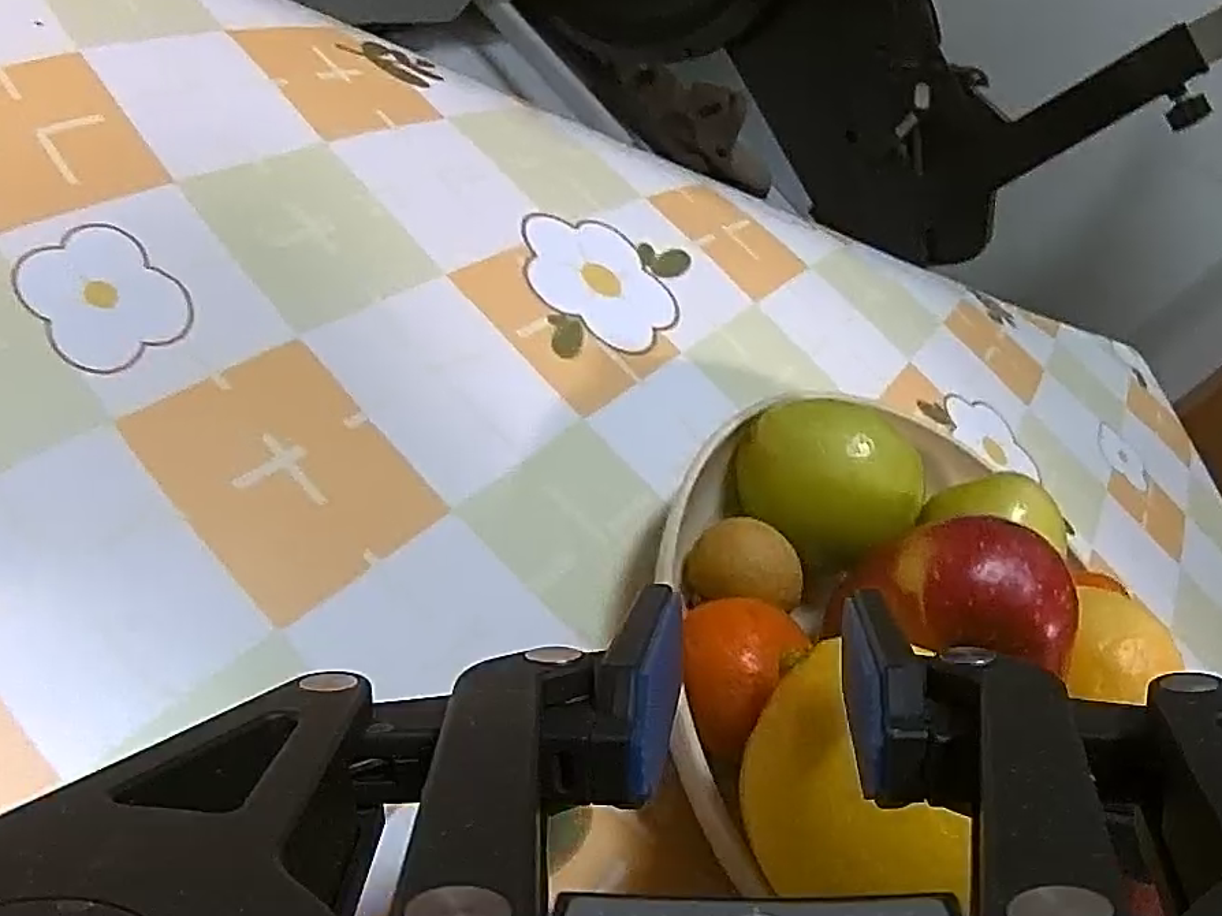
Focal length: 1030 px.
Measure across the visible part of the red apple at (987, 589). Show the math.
Actual size ~ 5.2 cm
Edges: (859, 567), (1077, 605)
Size in the image = sqrt((1077 - 859)**2 + (605 - 567)**2) = 221 px
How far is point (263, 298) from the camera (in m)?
0.222
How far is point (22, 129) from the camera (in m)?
0.197
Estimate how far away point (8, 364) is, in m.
0.165
